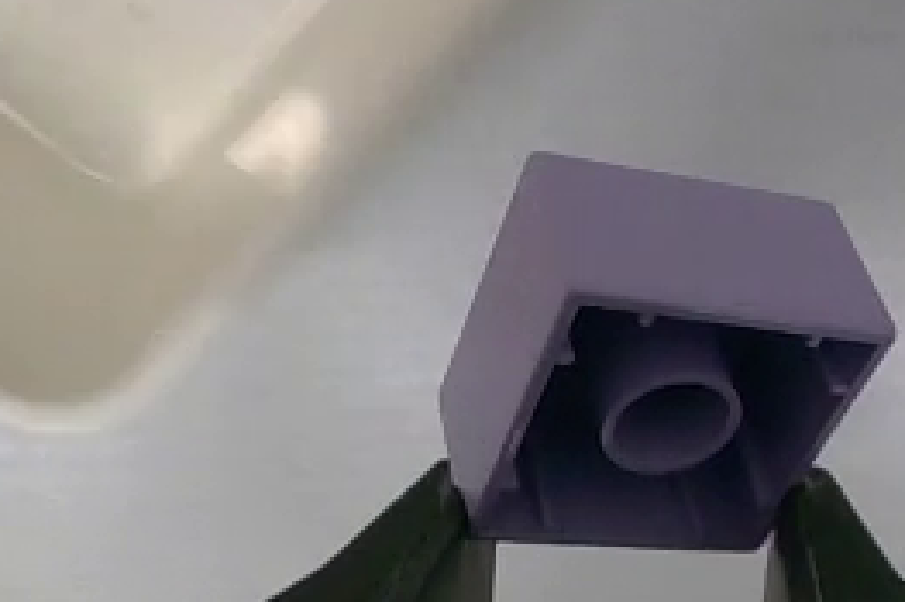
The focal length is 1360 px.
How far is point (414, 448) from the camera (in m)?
0.245
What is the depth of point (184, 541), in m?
0.248
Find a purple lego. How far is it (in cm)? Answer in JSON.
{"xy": [669, 342], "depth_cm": 12.6}
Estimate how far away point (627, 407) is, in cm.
13.5
